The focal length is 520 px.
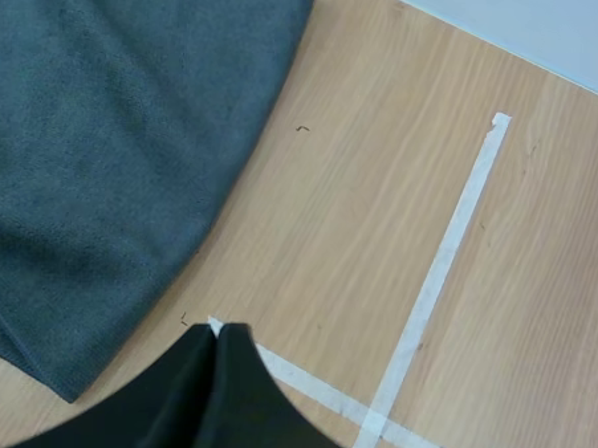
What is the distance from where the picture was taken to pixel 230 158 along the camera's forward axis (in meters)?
0.352

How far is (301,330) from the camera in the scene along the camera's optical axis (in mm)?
327

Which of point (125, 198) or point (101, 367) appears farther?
point (125, 198)

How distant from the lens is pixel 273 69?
0.372m

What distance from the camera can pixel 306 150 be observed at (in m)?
0.367

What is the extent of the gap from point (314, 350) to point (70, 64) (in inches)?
10.36

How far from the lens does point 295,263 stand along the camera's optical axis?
0.340m

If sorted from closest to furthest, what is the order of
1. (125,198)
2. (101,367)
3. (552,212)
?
(101,367)
(125,198)
(552,212)

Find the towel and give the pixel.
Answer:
(24, 108)

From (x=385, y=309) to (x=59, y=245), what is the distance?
0.212 meters

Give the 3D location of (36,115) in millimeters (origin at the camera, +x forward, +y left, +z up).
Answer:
(346, 181, 75)

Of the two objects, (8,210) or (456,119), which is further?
(456,119)

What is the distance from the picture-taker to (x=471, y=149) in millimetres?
382

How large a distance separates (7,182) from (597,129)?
1.404 ft

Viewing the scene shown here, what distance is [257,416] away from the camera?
0.257ft

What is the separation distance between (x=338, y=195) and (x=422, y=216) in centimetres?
6.0

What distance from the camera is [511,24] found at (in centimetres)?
40.4

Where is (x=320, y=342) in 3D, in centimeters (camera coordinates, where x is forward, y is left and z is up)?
(32.6, -1.3, -7.4)
